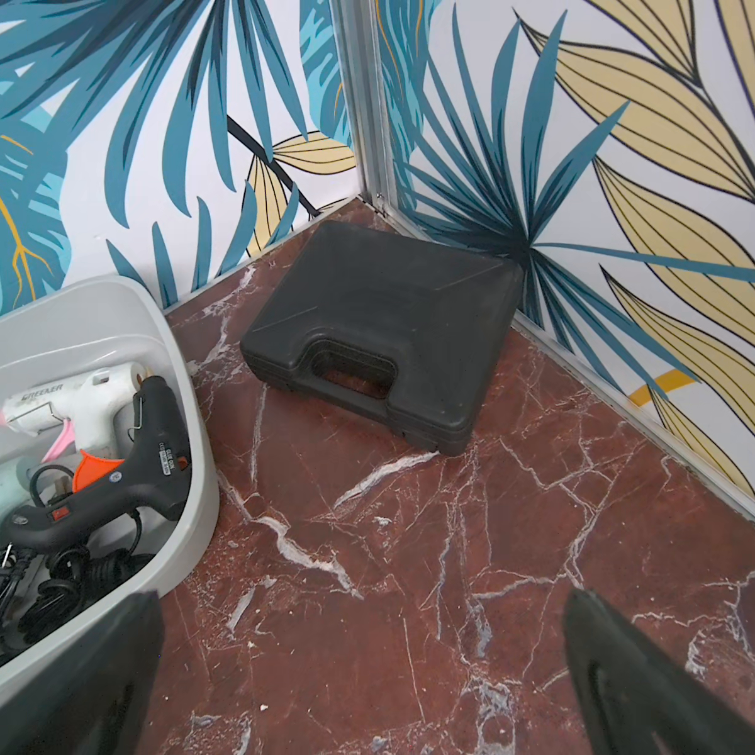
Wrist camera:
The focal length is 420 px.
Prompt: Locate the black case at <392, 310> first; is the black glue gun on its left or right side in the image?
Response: left

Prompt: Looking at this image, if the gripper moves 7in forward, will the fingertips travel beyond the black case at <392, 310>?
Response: no

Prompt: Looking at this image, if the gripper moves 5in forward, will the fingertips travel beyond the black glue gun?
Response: no

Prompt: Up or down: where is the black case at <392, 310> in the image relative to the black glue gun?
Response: up

